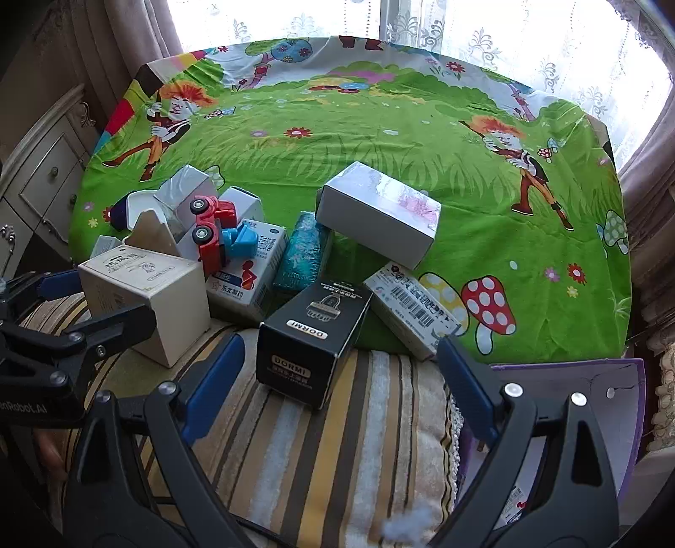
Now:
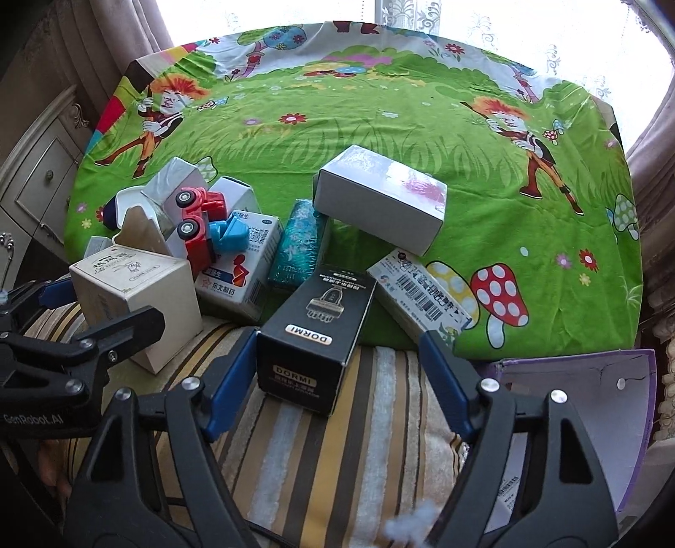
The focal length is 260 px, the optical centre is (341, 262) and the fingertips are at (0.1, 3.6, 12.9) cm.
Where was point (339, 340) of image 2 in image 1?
[334, 336]
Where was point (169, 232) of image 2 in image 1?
[179, 236]
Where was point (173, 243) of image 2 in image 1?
[184, 247]
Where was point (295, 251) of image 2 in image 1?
[299, 259]
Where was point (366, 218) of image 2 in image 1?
[364, 233]
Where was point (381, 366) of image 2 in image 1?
[376, 367]
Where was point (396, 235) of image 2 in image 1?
[391, 250]
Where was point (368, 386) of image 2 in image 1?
[364, 385]
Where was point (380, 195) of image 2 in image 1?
[377, 212]
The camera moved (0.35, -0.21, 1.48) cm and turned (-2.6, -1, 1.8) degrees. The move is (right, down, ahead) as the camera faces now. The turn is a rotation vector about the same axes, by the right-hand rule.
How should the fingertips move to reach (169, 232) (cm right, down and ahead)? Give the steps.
In image 1: (179, 236)
Lens distortion: too large to triangulate
Estimated depth ≈ 18.3 cm
Right of the camera ≈ -14.5 cm
Down from the camera ≈ -2.5 cm
From the fingertips = (right, down, depth) − fingertips = (-14.5, -2.5, 18.3) − (0.1, 3.6, 12.9) = (-14.6, -6.1, 5.4) cm
Between the fingers? no
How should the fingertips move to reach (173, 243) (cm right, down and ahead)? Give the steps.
In image 1: (184, 247)
Lens distortion: too large to triangulate
Estimated depth ≈ 16.8 cm
Right of the camera ≈ -12.9 cm
Down from the camera ≈ -1.4 cm
From the fingertips = (right, down, depth) − fingertips = (-12.9, -1.4, 16.8) − (0.1, 3.6, 12.9) = (-13.0, -5.0, 3.9) cm
Between the fingers? no
